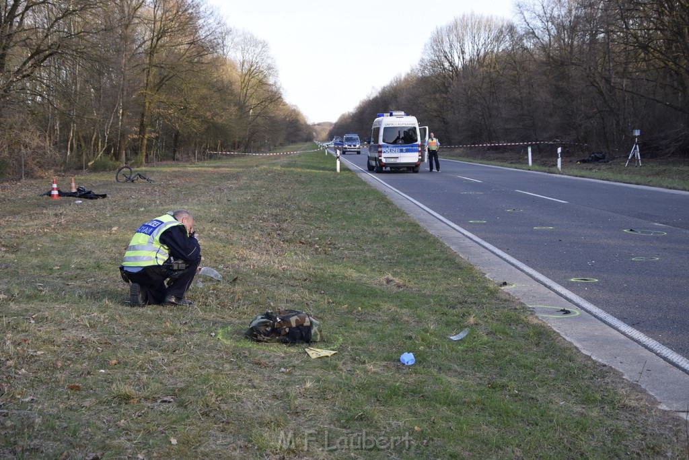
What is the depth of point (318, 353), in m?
5.02
